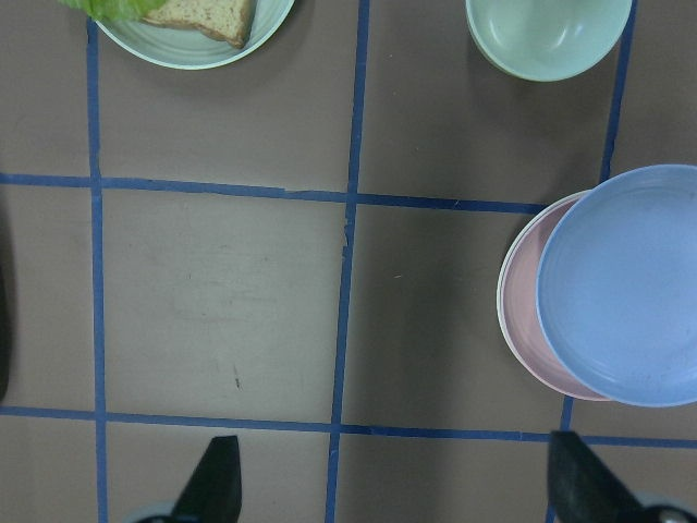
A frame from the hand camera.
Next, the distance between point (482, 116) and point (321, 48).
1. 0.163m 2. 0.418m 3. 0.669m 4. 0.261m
1. 0.163m

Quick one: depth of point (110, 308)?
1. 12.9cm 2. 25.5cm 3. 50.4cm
3. 50.4cm

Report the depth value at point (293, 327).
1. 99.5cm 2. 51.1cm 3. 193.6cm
2. 51.1cm

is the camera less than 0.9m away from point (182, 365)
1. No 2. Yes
2. Yes

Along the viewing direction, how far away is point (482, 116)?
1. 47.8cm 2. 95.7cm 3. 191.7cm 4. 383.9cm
1. 47.8cm

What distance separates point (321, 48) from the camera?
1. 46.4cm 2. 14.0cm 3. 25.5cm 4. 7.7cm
1. 46.4cm

